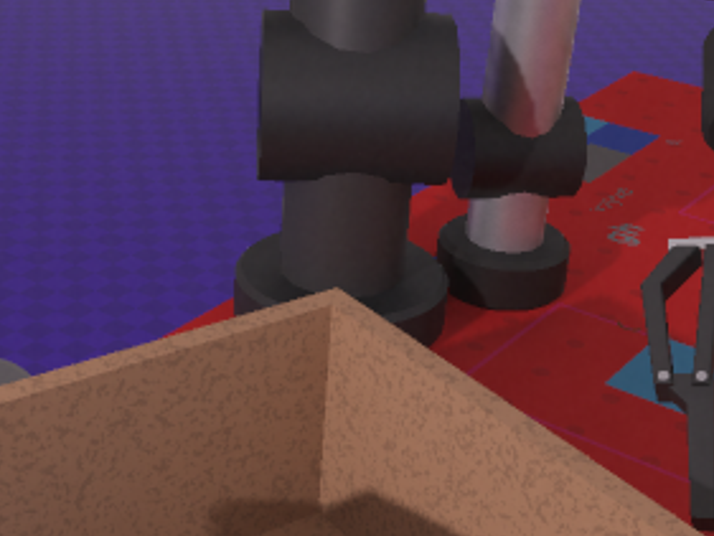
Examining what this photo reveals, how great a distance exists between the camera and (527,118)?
2.858ft

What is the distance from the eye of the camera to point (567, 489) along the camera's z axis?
0.559m

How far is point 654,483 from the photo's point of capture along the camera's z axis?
76.2 centimetres

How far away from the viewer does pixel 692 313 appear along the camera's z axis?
3.062 feet

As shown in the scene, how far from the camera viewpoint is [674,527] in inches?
20.80

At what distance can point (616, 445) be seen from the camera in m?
0.791

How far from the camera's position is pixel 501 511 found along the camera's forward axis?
0.594m
